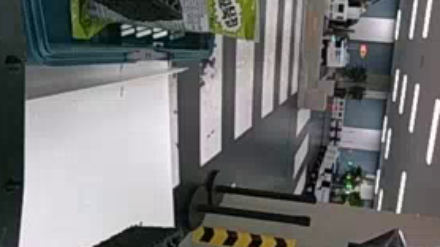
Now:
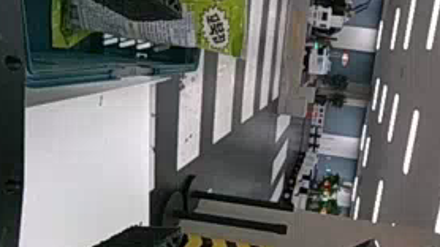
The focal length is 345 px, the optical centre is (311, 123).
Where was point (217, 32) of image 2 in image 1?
[230, 16]
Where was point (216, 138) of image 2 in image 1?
[237, 133]
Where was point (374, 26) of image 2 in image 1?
[392, 16]
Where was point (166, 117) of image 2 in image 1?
[188, 111]
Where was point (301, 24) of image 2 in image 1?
[318, 18]
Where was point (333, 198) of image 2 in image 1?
[356, 191]
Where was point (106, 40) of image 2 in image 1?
[124, 31]
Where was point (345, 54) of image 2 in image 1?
[363, 46]
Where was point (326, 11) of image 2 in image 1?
[343, 3]
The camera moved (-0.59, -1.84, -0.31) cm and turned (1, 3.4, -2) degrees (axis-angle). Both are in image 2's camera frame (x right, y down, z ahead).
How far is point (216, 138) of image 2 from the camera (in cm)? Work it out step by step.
Same point in image 1: (237, 133)
Lens distortion: small
Corrected for the turn = (237, 133) rotated by (-1, -3.4, 2) degrees = (215, 136)
Shift in y = 136 - 138 = -2 px, too small to triangulate
Depth by eye: about 339.4 cm
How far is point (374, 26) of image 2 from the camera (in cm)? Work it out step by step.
Same point in image 1: (392, 16)
Lens distortion: small
Corrected for the turn = (392, 16) rotated by (-1, -3.4, 2) degrees = (374, 26)
Shift in x = 374 - 374 = 0 px, too small to triangulate
Depth by eye: about 1449.6 cm
